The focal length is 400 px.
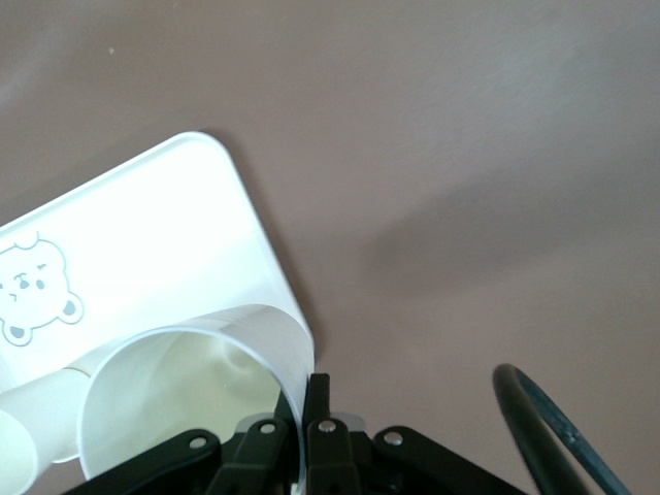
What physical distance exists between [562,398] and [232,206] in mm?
307

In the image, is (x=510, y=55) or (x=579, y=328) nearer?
(x=510, y=55)

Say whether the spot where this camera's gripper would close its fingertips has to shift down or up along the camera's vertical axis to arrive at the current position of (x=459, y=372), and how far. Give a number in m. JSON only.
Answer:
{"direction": "down", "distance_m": 0.041}

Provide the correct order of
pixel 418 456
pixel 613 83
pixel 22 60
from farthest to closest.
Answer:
pixel 22 60 → pixel 613 83 → pixel 418 456

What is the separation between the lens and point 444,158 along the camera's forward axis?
0.984 feet

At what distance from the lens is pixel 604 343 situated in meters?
0.305

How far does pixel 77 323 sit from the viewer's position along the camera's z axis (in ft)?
1.192

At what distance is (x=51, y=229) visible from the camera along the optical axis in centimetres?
35.1

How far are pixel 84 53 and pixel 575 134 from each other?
38.9 centimetres

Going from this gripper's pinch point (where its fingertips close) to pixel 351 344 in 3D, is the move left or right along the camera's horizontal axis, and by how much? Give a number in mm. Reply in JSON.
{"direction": "right", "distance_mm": 26}

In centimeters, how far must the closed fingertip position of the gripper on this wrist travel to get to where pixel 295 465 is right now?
3.8

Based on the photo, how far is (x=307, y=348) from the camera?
0.229 metres

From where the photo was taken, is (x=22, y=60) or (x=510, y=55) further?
(x=22, y=60)

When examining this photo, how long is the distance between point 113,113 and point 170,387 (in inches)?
10.13

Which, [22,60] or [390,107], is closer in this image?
[390,107]

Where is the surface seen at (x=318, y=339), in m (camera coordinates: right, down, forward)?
(-0.012, 0.076, 0.336)

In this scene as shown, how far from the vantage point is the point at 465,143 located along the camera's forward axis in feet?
0.973

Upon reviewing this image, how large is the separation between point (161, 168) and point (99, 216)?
0.239 ft

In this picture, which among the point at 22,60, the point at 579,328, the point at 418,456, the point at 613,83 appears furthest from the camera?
the point at 22,60

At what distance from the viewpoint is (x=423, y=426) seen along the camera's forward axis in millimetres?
336

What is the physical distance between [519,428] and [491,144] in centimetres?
22.4

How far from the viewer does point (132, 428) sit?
14.9 cm

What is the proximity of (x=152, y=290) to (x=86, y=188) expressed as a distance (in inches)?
4.04

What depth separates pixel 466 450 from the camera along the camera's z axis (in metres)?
0.334

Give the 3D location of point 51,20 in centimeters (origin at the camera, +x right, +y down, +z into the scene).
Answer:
(-23.0, -18.7, 32.3)

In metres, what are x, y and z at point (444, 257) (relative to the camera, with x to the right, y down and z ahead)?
(0.088, 0.006, 0.312)

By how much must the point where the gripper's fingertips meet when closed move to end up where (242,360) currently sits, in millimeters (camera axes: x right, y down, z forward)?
(-37, 0, 50)
